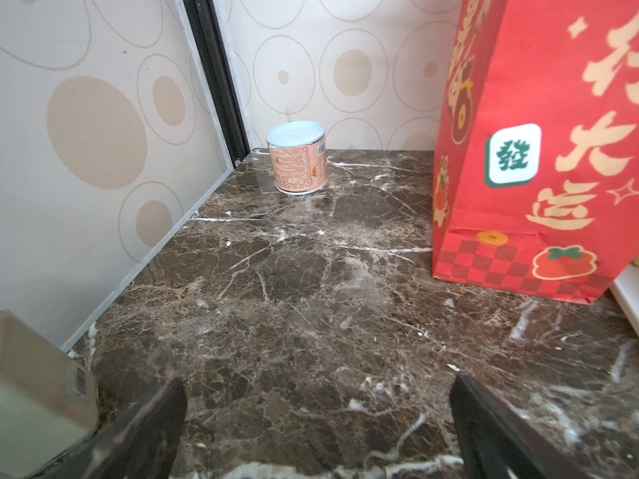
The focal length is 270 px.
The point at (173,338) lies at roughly 21.3 cm from the camera.
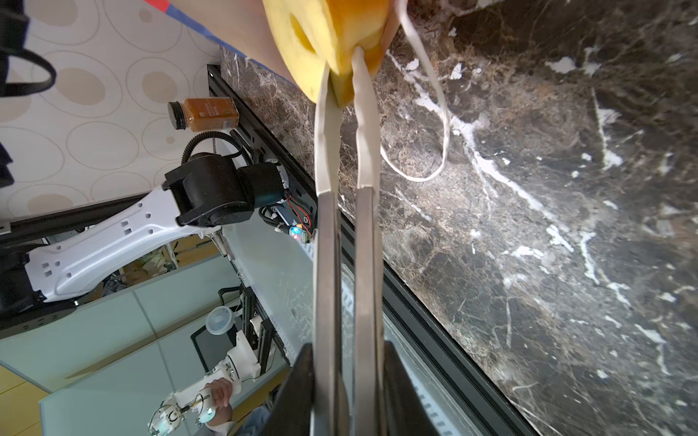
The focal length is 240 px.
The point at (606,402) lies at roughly 17.2 cm from the camera.
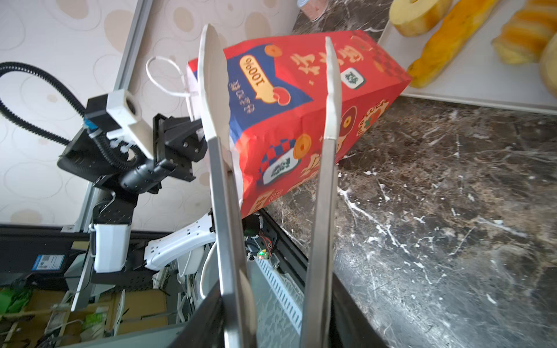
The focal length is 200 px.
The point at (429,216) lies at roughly 29.1 cm from the camera.
